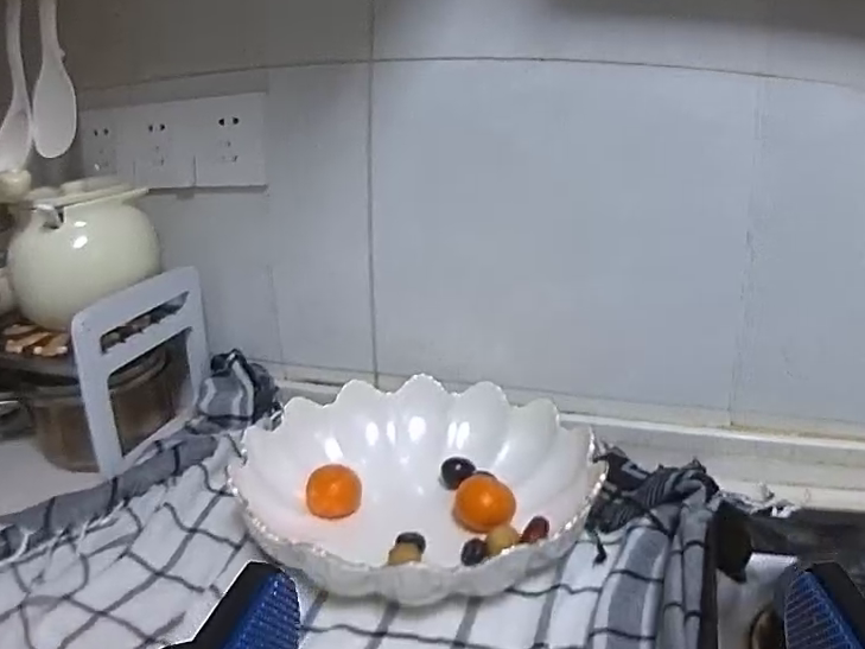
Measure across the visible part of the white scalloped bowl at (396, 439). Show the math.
Actual size ≈ 27.2 cm
Opposite edges: (230, 466), (586, 511)
Size in pixels = √((586 - 230)² + (511 - 466)²) = 359 px
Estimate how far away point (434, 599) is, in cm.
44.8
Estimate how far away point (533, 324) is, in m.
0.658
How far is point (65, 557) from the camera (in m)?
0.476
